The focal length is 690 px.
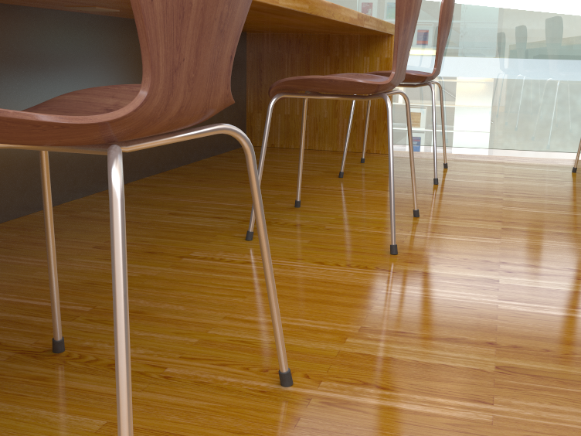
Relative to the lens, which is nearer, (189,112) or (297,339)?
(189,112)

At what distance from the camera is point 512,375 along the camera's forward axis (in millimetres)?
986

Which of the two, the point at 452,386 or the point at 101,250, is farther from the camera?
the point at 101,250

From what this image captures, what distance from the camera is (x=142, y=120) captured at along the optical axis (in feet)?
2.01

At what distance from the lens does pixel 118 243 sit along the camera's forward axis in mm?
559

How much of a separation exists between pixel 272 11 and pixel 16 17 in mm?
670

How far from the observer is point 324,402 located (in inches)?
35.7

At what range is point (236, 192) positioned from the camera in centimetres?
229

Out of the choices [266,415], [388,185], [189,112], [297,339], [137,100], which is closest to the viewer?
[137,100]

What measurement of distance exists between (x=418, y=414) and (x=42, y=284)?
0.81 m

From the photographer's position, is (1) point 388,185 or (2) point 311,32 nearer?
(1) point 388,185

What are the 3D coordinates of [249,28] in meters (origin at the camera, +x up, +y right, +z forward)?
(0.79, -0.17, 2.85)

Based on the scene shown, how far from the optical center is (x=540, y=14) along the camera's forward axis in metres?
3.08

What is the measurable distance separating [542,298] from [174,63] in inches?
37.4

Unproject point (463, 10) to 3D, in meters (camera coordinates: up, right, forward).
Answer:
(0.97, 0.81, 3.15)

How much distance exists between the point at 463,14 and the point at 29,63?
2.05 m

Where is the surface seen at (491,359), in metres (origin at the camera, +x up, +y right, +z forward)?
(-0.22, 0.31, 1.04)

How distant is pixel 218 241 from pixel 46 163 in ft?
2.54

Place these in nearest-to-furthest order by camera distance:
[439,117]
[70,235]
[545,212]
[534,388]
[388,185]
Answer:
[534,388], [70,235], [545,212], [388,185], [439,117]

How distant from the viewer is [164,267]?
148 cm

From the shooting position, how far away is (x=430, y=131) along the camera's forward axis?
10.9 feet

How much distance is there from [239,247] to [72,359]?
65cm

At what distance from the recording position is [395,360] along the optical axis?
1.03 m
